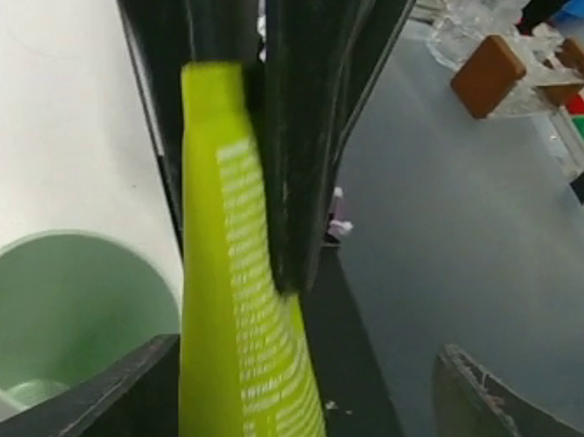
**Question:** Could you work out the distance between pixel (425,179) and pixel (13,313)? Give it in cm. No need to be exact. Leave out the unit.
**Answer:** 47

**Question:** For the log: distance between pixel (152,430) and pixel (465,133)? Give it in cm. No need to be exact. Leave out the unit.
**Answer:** 70

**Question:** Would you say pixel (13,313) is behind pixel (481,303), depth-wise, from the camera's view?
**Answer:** no

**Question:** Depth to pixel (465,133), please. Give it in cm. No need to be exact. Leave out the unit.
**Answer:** 78

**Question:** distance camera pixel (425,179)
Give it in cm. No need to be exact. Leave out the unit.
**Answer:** 70

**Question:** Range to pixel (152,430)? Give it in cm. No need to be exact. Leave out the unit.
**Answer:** 12

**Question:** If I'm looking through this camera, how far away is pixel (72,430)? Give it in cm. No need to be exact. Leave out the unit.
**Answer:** 9

